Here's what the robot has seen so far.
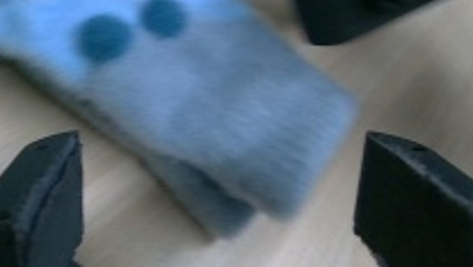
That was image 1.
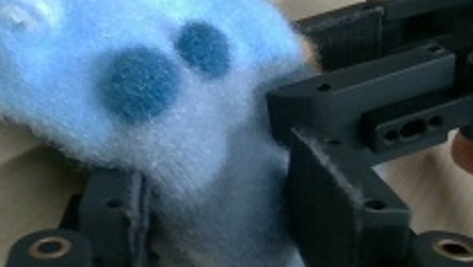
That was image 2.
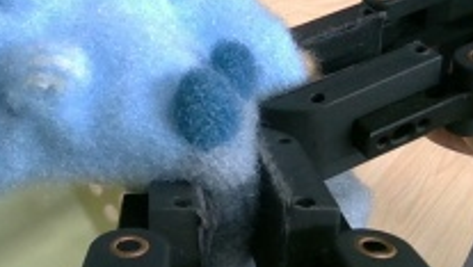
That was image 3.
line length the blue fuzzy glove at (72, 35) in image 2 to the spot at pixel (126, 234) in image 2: 0.035 m
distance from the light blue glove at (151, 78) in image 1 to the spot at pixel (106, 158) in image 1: 0.026 m
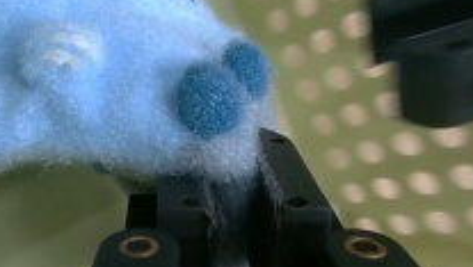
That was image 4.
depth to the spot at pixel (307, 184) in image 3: 0.080 m
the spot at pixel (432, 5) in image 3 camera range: 0.144 m
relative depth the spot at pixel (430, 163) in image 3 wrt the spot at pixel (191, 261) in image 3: 0.411 m
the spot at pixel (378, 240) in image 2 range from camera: 0.069 m
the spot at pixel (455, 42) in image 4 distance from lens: 0.107 m
